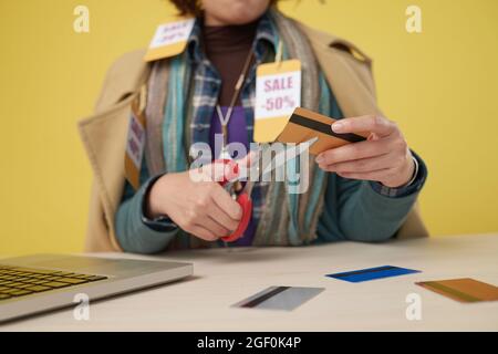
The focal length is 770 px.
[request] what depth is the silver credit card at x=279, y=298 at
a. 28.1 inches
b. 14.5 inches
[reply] a
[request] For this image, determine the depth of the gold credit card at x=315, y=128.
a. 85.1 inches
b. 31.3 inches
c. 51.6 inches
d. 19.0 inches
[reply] b
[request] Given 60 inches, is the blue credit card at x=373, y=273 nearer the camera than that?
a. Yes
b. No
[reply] a
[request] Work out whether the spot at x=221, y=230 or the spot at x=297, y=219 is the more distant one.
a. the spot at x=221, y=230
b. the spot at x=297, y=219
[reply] b
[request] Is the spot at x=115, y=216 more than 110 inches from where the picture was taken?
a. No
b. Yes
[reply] a
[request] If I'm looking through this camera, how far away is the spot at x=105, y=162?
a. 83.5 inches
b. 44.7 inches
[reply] b
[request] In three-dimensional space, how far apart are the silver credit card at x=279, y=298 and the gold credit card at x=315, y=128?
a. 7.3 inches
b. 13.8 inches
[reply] a
